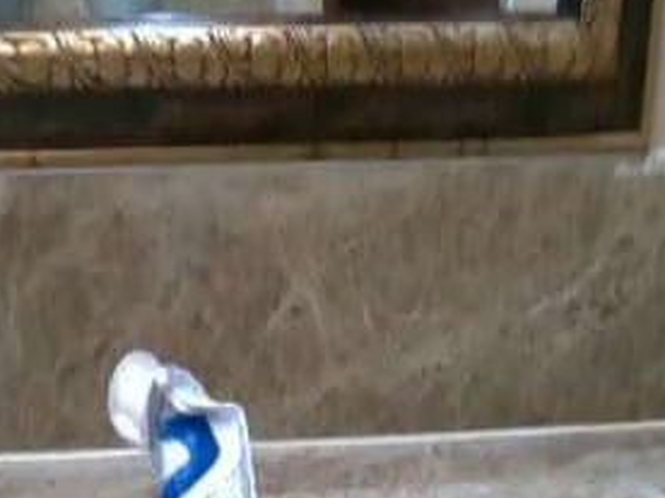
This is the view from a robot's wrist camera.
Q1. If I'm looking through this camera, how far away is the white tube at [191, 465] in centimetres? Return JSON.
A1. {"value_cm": 27.9}

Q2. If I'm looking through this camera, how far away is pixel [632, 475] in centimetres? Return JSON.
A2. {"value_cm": 45.0}

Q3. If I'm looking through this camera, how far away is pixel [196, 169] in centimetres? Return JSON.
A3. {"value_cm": 42.5}

